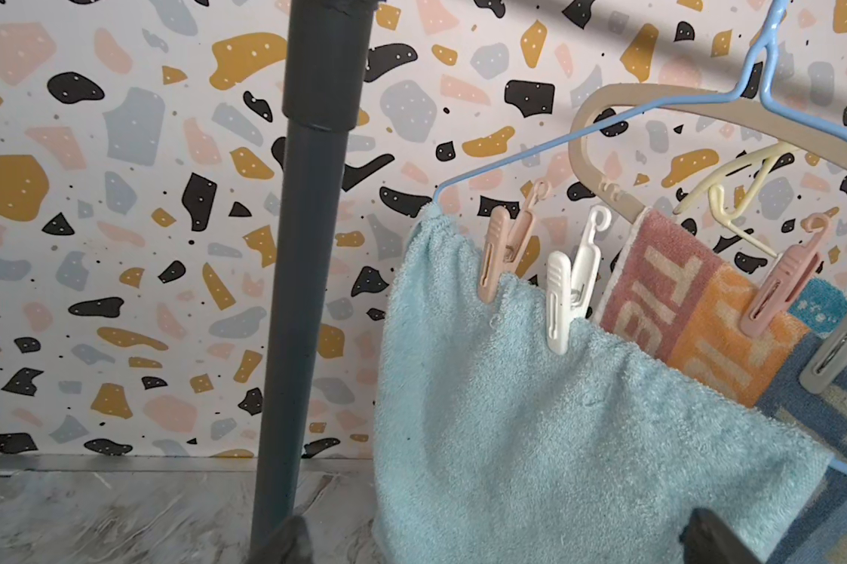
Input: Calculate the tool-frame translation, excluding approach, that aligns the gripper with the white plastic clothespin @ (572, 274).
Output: right by 4.0 centimeters / down by 4.2 centimeters
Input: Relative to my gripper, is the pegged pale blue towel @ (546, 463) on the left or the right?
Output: right
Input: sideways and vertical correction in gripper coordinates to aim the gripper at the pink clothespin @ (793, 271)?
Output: right by 16.4 centimeters / down by 4.8 centimeters
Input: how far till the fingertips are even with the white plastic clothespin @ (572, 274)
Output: 16.9 centimeters
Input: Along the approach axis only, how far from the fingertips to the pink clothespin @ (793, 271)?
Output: 18.2 centimeters
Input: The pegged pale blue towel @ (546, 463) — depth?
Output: 28.6 centimeters
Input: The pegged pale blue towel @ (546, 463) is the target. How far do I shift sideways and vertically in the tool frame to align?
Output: right by 2.9 centimeters / down by 14.1 centimeters
